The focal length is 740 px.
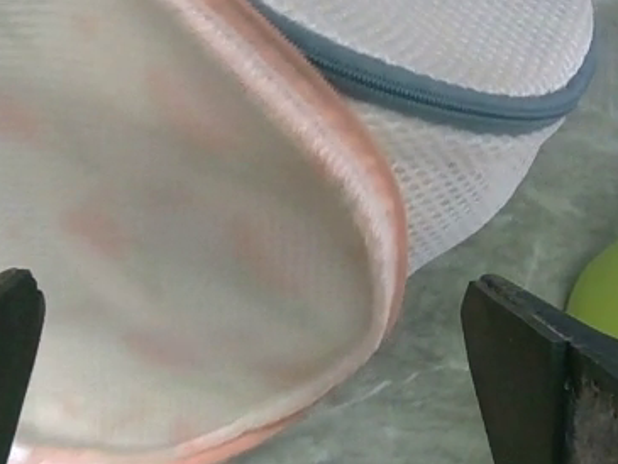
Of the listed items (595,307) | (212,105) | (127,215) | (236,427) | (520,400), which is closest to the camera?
(520,400)

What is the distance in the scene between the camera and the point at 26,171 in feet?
0.712

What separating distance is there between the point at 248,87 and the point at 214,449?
0.542 ft

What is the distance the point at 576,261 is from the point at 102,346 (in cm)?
24.6

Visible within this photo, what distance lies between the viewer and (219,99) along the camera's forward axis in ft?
0.560

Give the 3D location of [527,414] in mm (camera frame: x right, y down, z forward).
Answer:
(33, 28, 114)

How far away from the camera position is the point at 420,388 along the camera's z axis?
13.28 inches

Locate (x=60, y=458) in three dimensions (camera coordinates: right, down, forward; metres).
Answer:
(-0.090, 0.081, 0.265)

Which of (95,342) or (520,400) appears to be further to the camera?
(95,342)

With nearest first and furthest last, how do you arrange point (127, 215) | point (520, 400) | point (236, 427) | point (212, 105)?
point (520, 400)
point (212, 105)
point (127, 215)
point (236, 427)

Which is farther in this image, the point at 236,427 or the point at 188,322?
the point at 236,427

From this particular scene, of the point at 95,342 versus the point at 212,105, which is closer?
the point at 212,105

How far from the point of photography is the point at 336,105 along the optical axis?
165mm

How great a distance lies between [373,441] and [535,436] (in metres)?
0.221

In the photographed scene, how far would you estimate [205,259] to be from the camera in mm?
219

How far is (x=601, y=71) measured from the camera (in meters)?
0.404

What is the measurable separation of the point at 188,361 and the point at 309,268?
82mm

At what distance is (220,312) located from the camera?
23.4 cm

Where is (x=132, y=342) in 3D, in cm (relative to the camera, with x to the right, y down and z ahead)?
(-6.4, 4.0, 26.5)

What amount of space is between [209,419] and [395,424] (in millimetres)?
93

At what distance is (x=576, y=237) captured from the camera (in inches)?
15.27

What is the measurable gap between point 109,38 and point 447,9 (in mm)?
89

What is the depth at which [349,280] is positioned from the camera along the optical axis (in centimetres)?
20.0
